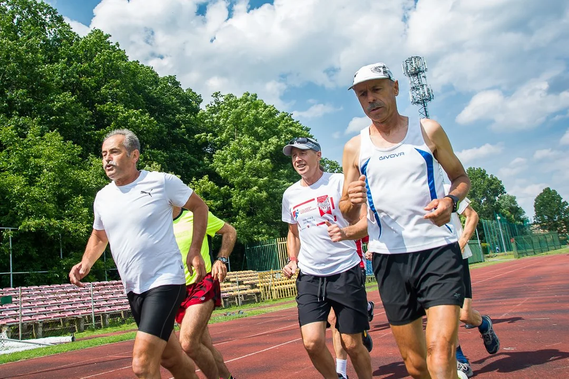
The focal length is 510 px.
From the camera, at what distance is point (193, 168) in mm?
39656

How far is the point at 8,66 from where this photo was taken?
91.6 ft

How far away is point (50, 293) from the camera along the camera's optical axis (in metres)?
18.6

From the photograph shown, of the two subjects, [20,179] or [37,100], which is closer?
[20,179]

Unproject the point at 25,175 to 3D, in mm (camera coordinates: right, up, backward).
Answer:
(-11640, 628, -22859)

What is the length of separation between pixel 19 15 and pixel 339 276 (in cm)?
3731

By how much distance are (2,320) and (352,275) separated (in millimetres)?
13923

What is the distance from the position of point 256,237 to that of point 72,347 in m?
22.8

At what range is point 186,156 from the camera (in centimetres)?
3947

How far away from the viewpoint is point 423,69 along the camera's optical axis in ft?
187

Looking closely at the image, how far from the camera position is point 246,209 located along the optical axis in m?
36.8

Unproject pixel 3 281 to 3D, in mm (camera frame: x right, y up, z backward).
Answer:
(-11382, -3744, -20594)

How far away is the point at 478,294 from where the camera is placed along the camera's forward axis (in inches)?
643

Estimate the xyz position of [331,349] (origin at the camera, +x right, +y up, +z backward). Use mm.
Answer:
(724, -2462, -7805)

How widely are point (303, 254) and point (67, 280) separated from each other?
2098 cm

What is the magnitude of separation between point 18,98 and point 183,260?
89.4 feet

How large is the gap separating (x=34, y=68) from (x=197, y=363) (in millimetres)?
29410

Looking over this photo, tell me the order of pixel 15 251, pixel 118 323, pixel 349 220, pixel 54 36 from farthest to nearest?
1. pixel 54 36
2. pixel 15 251
3. pixel 118 323
4. pixel 349 220

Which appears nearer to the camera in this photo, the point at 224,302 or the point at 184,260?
the point at 184,260

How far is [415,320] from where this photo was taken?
3266 millimetres

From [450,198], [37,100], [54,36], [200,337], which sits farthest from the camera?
[54,36]

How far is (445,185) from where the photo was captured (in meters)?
5.36

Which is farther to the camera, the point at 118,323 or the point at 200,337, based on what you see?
the point at 118,323
